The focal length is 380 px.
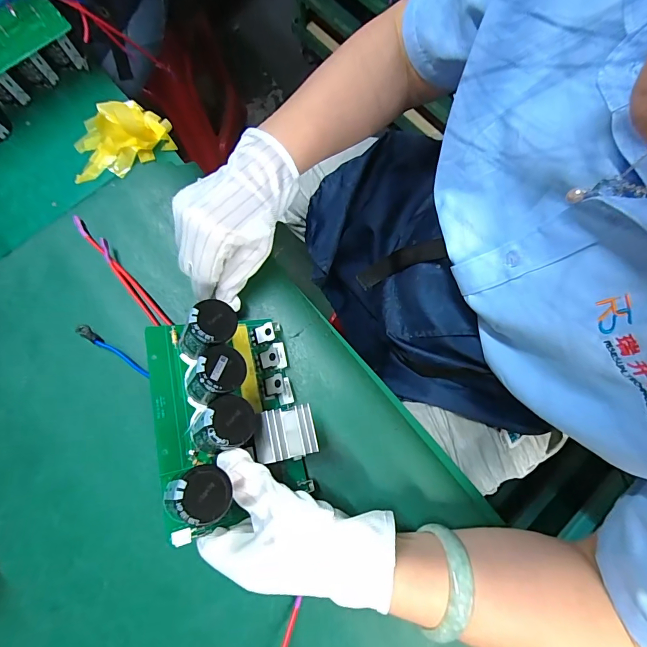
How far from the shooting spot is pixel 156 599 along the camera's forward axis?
303mm

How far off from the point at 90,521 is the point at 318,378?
23.1 centimetres

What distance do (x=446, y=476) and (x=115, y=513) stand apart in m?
0.288

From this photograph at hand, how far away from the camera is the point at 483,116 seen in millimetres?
287

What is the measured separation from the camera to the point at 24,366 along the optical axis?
34.8 cm

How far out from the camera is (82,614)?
0.991 feet

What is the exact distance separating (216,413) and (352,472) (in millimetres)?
140

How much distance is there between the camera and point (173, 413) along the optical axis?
28.7 centimetres

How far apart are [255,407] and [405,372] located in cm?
22.5

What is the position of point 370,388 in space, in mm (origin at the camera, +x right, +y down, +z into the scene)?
(43, 59, 342)

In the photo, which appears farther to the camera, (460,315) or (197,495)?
(460,315)

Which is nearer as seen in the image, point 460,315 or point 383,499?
point 383,499

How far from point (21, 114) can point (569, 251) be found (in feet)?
1.808

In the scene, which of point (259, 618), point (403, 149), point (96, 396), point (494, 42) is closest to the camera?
point (494, 42)

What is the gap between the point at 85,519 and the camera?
32.3 centimetres

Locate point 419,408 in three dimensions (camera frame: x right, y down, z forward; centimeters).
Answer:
(11.2, 9.9, 43.7)

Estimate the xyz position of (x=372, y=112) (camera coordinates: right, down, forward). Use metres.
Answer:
(0.046, -0.198, 0.352)

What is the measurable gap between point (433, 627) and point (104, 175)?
48.6 centimetres

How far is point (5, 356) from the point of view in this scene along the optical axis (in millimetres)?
349

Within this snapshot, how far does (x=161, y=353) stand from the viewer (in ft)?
0.976

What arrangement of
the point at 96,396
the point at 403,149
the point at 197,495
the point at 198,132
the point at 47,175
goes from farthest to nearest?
the point at 198,132, the point at 403,149, the point at 47,175, the point at 96,396, the point at 197,495

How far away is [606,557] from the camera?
263 mm

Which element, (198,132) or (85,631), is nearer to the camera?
(85,631)
